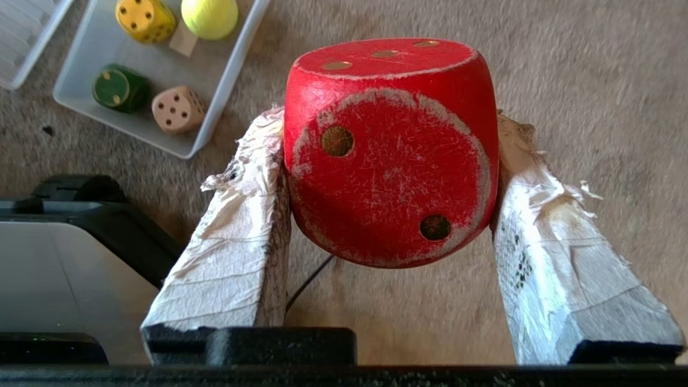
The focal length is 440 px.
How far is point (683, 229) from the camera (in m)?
0.614
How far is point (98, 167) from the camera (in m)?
0.598
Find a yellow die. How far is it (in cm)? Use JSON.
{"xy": [144, 15], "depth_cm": 52.7}
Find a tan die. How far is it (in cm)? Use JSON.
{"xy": [177, 108], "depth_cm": 53.7}
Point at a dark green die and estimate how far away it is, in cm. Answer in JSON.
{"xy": [117, 88], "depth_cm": 53.4}
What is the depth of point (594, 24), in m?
0.578
